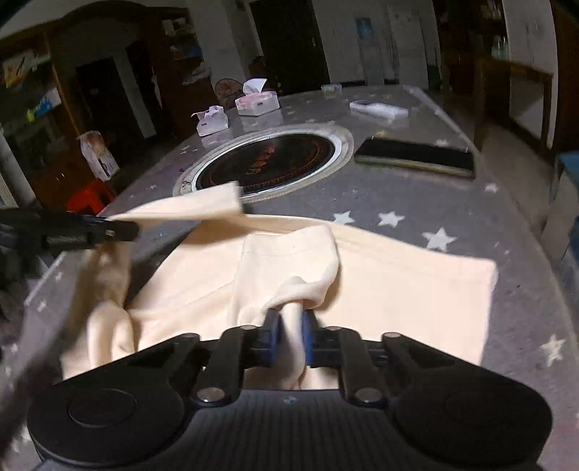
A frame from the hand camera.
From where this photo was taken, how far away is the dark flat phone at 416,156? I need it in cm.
I'd say 31cm.
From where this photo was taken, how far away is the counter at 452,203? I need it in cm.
I'd say 24cm.
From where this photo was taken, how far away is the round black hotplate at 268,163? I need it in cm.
I'd say 41cm.
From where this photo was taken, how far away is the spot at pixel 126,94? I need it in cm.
I'd say 357cm.
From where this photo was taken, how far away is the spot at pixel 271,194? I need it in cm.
I'd say 33cm.
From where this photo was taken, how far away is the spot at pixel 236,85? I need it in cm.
I'd say 352cm.
